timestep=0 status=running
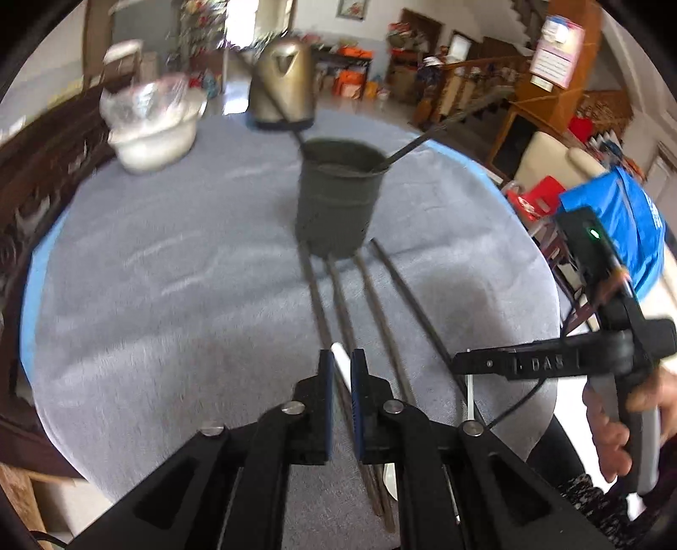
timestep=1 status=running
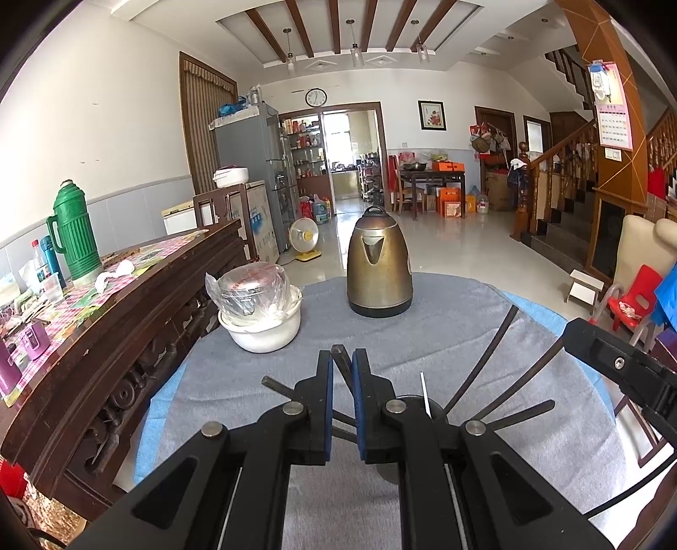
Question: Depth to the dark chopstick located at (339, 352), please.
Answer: Approx. 12.7 cm.

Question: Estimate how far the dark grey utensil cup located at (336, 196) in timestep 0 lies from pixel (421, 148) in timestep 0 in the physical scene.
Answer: Approx. 44.2 cm.

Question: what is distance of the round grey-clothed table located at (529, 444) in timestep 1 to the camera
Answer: Approx. 23.4 cm.

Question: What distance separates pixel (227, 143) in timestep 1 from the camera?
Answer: Approx. 235.6 cm.

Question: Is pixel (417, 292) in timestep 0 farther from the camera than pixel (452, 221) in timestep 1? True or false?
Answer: False.

